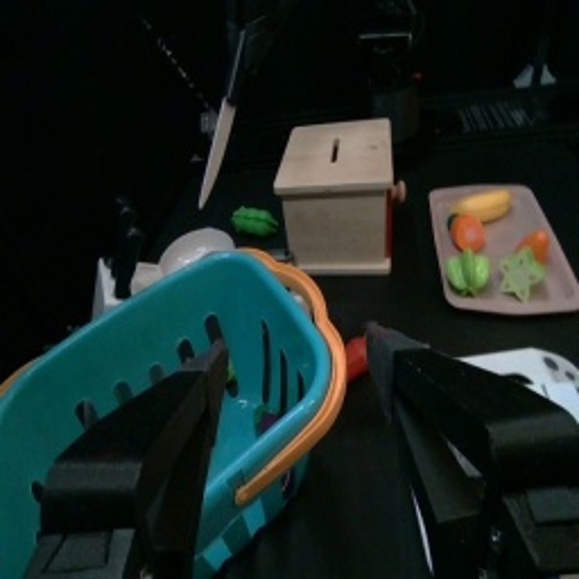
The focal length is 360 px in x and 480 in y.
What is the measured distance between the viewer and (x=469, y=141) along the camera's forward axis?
25.54 inches

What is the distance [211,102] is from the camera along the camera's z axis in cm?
89.2

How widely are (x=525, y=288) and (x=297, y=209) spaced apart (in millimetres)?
273

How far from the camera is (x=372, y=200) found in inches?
16.93

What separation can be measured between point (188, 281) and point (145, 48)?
1.603 feet

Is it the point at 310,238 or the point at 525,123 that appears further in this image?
the point at 525,123

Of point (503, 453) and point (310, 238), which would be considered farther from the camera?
point (310, 238)

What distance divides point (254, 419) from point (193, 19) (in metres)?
0.75

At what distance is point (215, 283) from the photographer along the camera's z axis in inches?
13.49

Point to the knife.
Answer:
(225, 134)

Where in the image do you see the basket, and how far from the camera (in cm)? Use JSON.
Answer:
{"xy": [136, 340], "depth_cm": 32.2}

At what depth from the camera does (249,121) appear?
87.4cm

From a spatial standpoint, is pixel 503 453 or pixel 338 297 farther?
pixel 338 297

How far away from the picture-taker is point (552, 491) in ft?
0.23

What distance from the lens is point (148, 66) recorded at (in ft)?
2.15

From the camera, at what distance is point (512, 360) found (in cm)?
33.3

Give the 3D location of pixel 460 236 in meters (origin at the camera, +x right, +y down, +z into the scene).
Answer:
(0.221, -0.055, 0.460)

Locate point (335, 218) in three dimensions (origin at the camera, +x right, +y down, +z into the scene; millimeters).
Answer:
(57, -71, 453)

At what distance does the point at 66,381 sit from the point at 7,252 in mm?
173
